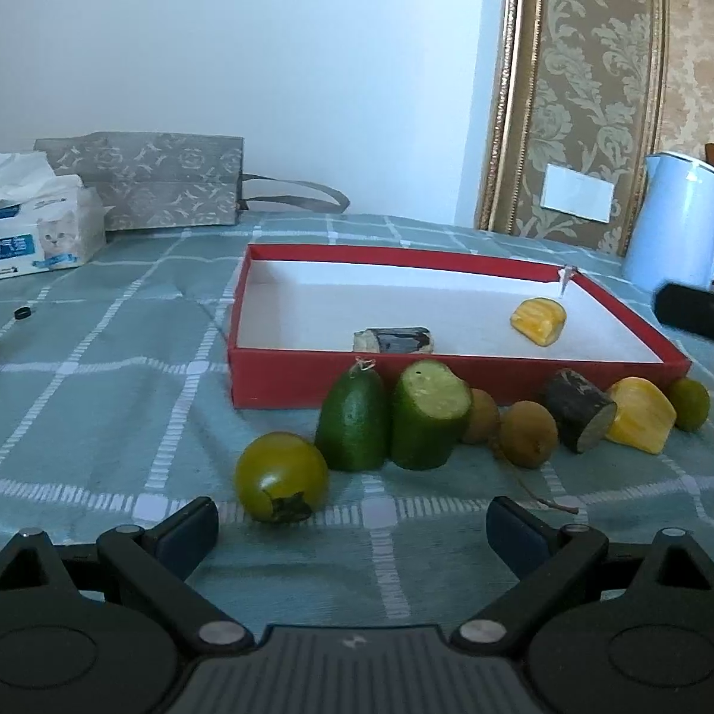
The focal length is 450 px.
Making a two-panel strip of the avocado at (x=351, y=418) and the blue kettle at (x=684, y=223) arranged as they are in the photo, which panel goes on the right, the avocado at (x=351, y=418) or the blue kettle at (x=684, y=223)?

The blue kettle.

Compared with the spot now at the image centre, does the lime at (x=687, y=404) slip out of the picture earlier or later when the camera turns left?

Earlier.

